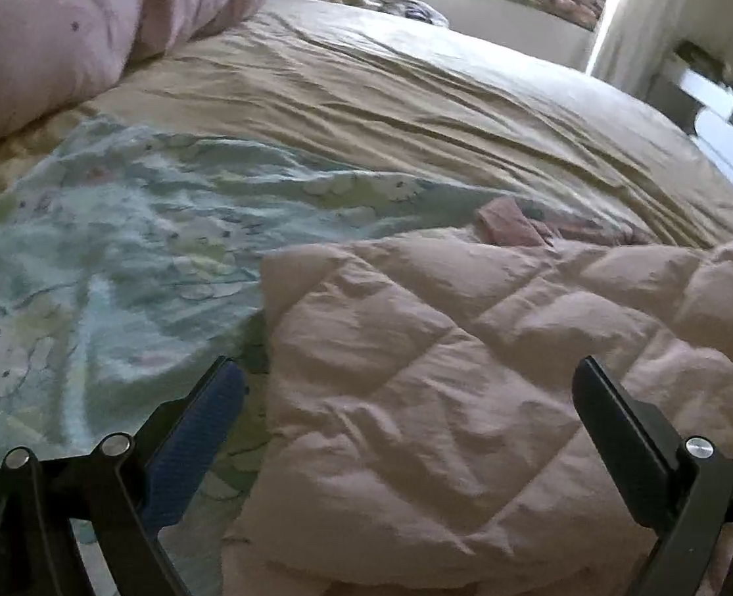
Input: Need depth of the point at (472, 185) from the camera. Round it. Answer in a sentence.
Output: The range from the camera to the point at (472, 185) is 0.45 m.
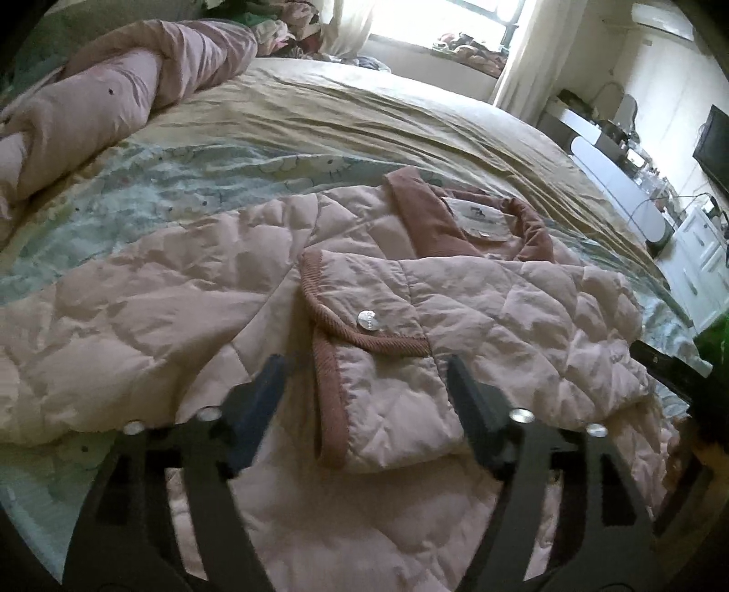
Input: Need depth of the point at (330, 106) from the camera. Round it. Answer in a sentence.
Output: The range from the camera to the point at (330, 106) is 0.56 m.
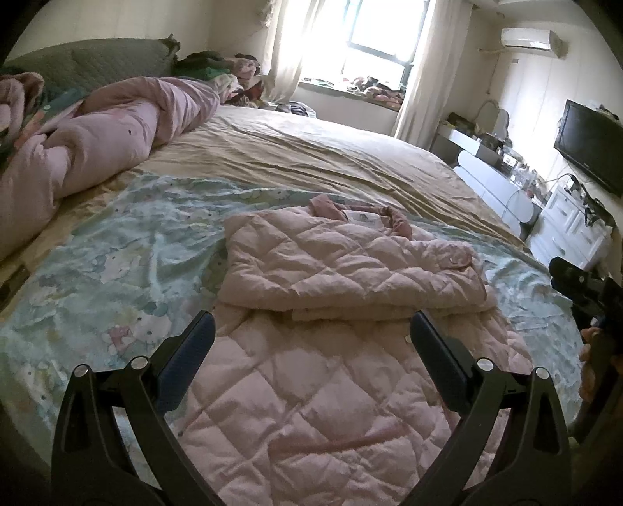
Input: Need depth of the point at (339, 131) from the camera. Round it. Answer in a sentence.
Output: The range from the camera to the point at (339, 131) is 1.32 m.
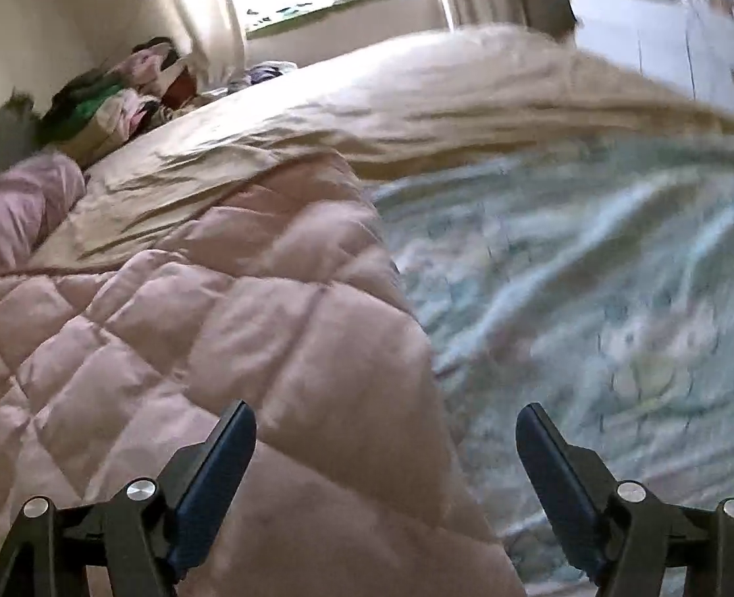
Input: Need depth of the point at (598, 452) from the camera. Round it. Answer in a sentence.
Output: The range from the camera to the point at (598, 452) is 0.16 m.
